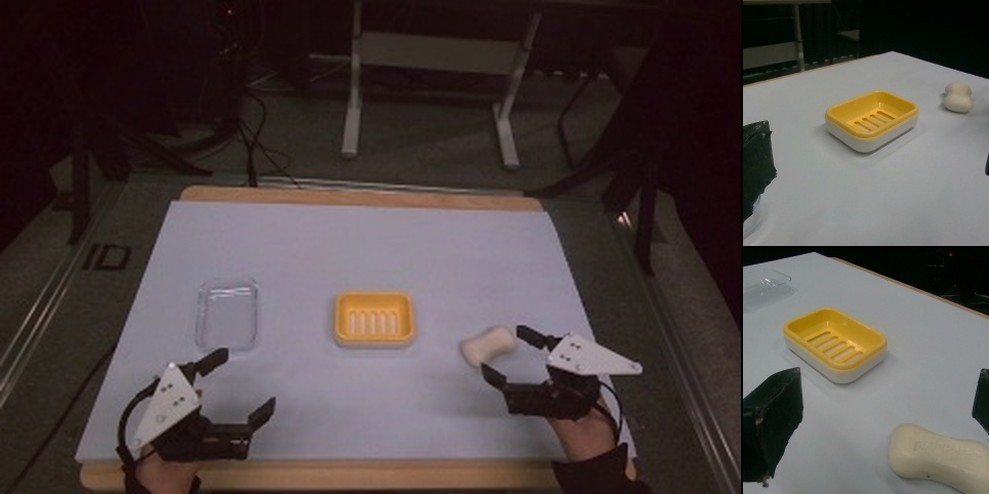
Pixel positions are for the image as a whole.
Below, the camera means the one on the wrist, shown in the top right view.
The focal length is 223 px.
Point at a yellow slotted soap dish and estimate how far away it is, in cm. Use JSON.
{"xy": [872, 120], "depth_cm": 35.7}
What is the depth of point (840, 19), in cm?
230.5
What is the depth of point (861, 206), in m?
0.232
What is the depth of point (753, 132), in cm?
8.0
